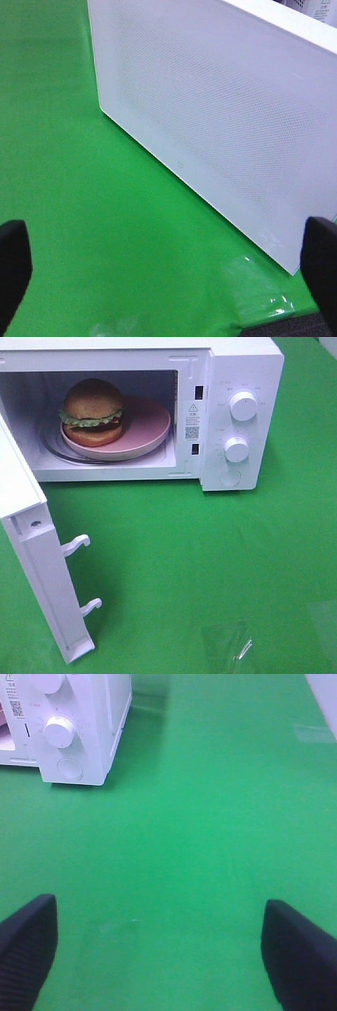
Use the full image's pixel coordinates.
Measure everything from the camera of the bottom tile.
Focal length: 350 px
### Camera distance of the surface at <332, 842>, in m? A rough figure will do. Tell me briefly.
The distance between the lens and the surface at <332, 842> is 0.47 metres.

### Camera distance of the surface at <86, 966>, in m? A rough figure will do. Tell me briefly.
The distance between the lens and the surface at <86, 966> is 0.35 metres.

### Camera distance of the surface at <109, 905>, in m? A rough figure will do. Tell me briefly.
The distance between the lens and the surface at <109, 905> is 0.40 metres.

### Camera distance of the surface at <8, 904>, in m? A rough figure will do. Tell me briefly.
The distance between the lens and the surface at <8, 904> is 0.39 metres.

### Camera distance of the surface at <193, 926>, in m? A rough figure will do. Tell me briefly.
The distance between the lens and the surface at <193, 926> is 0.38 metres.

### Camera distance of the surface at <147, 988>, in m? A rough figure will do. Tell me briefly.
The distance between the lens and the surface at <147, 988> is 0.34 metres.

